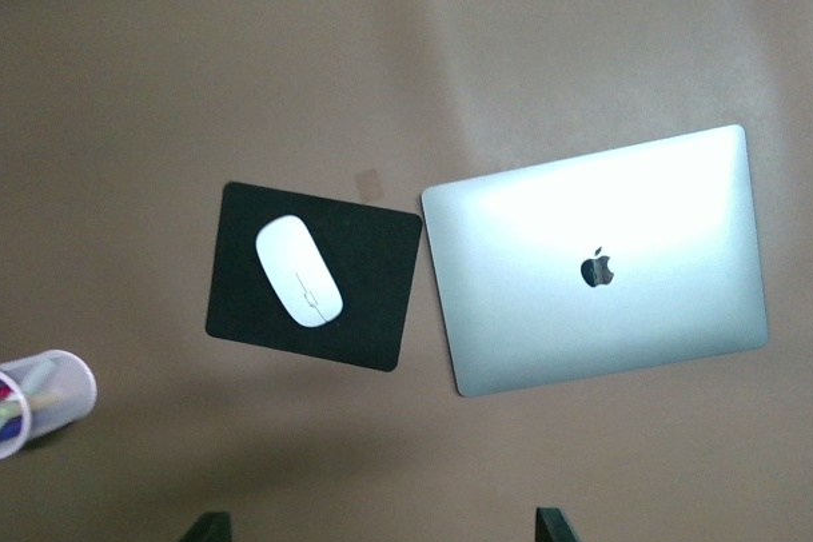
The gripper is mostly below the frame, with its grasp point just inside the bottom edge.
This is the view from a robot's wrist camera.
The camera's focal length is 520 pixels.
* **Cam-frame end effector up/down to face the laptop:** up
* **the laptop lateral side vs the fingertips:** right
* **TCP advance needed to reach the laptop:** 339 millimetres
